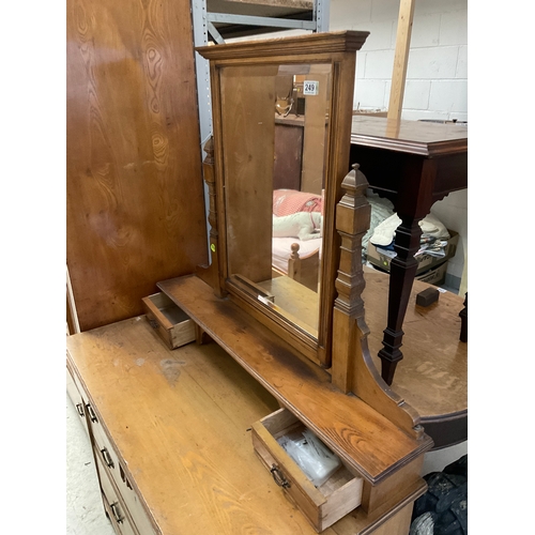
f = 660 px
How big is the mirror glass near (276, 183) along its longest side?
63 centimeters
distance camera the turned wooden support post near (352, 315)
138 centimeters
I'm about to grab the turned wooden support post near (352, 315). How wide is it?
6 centimeters
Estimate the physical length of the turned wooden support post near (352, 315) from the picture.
50 centimeters
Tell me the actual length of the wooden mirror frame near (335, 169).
63 centimeters
